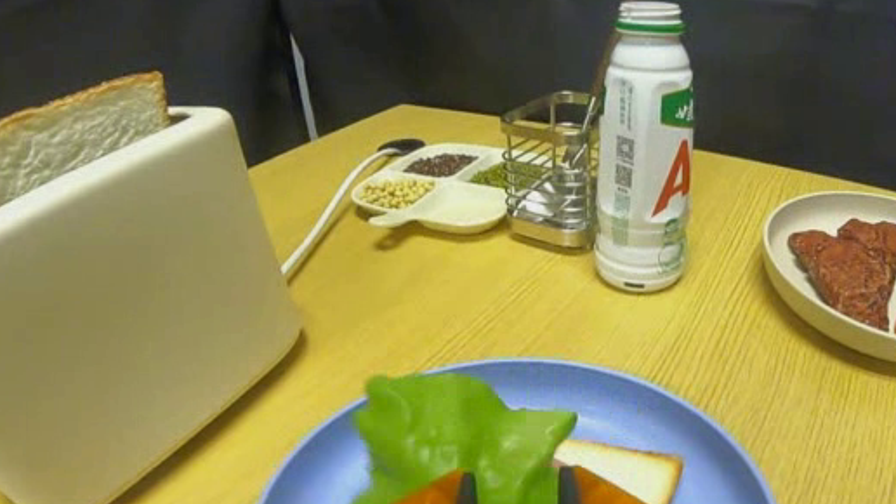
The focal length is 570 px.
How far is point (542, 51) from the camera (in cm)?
71.3
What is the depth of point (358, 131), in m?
0.750
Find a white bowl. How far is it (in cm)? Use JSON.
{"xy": [818, 211], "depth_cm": 42.5}
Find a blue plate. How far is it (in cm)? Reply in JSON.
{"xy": [632, 416], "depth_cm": 25.8}
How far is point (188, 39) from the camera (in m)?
0.798
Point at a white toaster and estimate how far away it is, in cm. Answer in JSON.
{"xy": [77, 315], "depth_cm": 19.6}
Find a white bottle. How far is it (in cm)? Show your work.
Position in the image: (641, 202)
Edges: (600, 144), (692, 149)
Size in pixels = sqrt((692 - 600)**2 + (149 - 144)**2) = 92 px
Physical size ~ 5.7 cm
Distance from the camera = focal length * physical size / size in pixels = 570 * 5.7 / 92 = 35.3 cm
